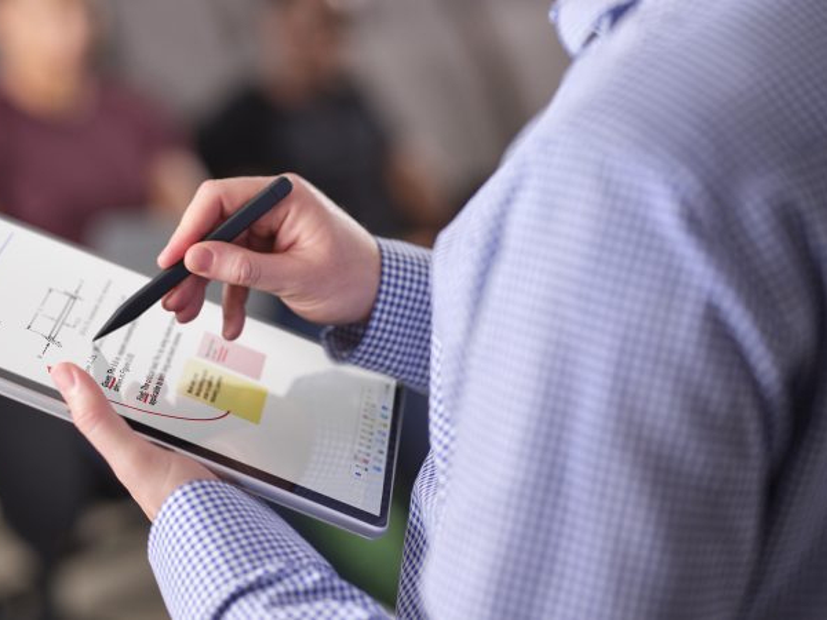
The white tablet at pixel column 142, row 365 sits 41 cm from the camera.
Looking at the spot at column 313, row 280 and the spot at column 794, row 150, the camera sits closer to the spot at column 794, row 150.
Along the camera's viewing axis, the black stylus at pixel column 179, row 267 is 42 cm out.
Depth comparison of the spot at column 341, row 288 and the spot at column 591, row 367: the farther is the spot at column 341, row 288.
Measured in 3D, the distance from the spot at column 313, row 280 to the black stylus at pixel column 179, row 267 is 7 cm.
